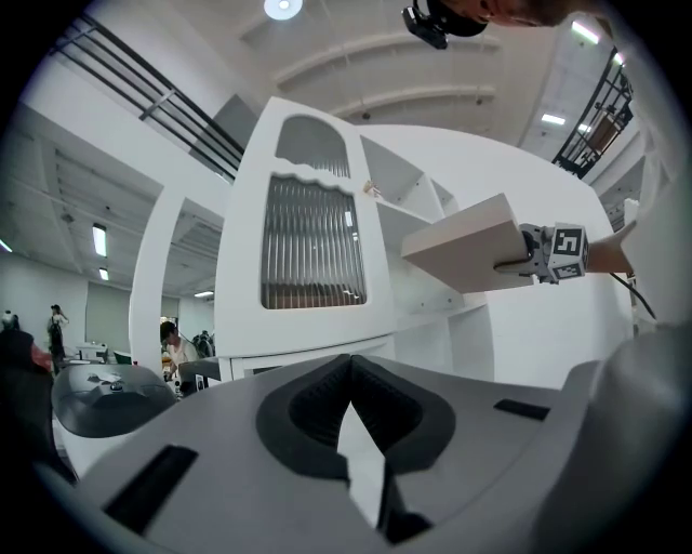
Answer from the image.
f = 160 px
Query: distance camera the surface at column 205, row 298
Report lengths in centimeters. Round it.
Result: 313 centimeters
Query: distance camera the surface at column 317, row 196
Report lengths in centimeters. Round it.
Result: 30 centimeters
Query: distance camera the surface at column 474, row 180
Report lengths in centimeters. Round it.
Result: 92 centimeters
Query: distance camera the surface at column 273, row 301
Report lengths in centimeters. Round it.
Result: 22 centimeters
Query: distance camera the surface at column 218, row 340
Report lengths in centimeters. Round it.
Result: 16 centimeters
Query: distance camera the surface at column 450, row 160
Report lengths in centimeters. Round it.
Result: 103 centimeters
